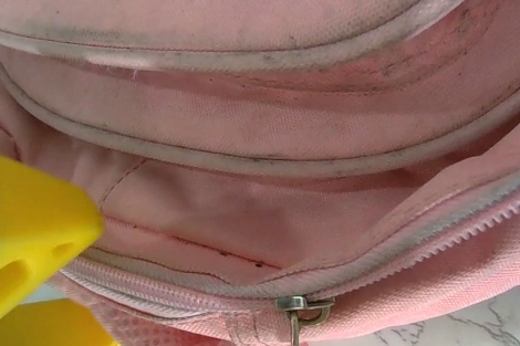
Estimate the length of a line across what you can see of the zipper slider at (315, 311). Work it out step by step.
Actual size ≈ 1.0 cm
Edges: (291, 321), (333, 304)
Apparent size = √((333 − 291)² + (321 − 304)²) = 45 px
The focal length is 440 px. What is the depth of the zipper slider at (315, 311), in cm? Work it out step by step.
Depth = focal length × actual size ÷ apparent size = 440 × 1.0 ÷ 45 = 9.8 cm
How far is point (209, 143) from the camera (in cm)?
12.1
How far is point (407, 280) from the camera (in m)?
0.095
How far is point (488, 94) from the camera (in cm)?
10.7
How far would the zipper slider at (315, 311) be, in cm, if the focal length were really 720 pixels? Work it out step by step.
Depth = focal length × actual size ÷ apparent size = 720 × 1.0 ÷ 45 = 16.0 cm
